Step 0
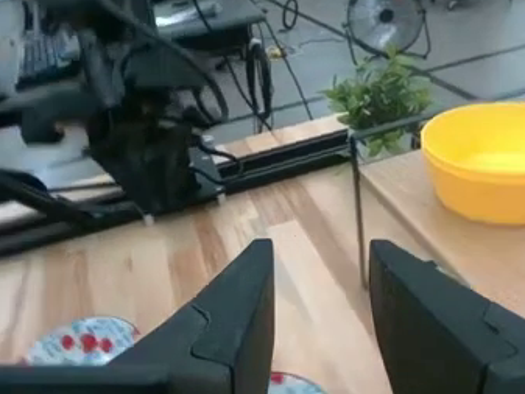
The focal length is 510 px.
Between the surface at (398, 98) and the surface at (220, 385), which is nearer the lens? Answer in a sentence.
Of the surface at (220, 385) and the surface at (398, 98), the shallower in depth is the surface at (220, 385).
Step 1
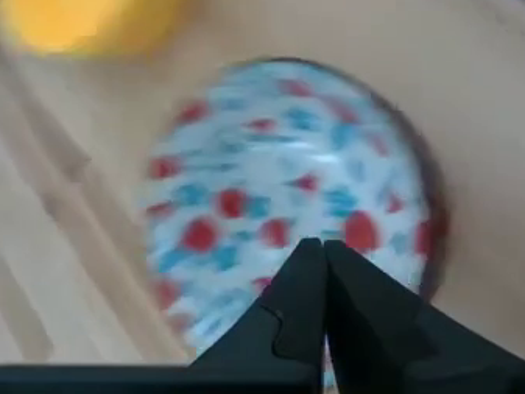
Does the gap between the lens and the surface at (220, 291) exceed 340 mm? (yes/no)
No
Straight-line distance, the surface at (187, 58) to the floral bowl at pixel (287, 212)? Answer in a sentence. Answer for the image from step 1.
The direct distance between the surface at (187, 58) and the floral bowl at pixel (287, 212) works out to 124 mm.
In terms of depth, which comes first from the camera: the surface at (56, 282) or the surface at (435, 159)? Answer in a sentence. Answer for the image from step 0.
From the camera's viewpoint, the closer of the surface at (56, 282) and the surface at (435, 159) is the surface at (435, 159).
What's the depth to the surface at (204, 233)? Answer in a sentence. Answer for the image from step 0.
The photo places the surface at (204, 233) at a depth of 683 mm.
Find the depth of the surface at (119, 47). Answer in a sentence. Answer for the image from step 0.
The estimated depth of the surface at (119, 47) from the camera is 423 mm.
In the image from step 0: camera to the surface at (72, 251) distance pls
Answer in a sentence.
Along the camera's viewing axis, the surface at (72, 251) is 695 mm out.
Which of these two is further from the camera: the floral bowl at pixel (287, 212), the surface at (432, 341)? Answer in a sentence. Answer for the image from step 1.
Ranking the floral bowl at pixel (287, 212) and the surface at (432, 341) by depth, the farther comes out as the floral bowl at pixel (287, 212).
